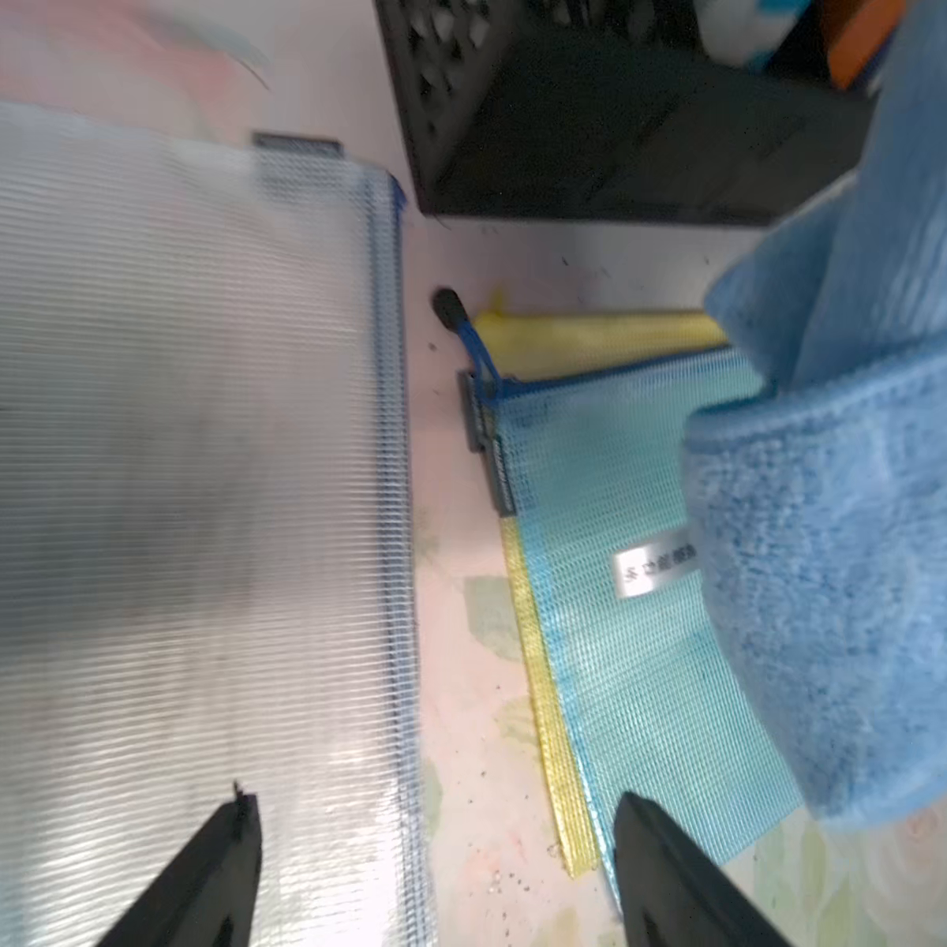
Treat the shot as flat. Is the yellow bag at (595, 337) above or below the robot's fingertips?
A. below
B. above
B
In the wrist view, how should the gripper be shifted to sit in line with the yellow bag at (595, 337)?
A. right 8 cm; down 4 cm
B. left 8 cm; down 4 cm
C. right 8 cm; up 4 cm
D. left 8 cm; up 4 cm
C
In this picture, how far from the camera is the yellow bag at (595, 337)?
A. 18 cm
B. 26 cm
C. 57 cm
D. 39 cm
B
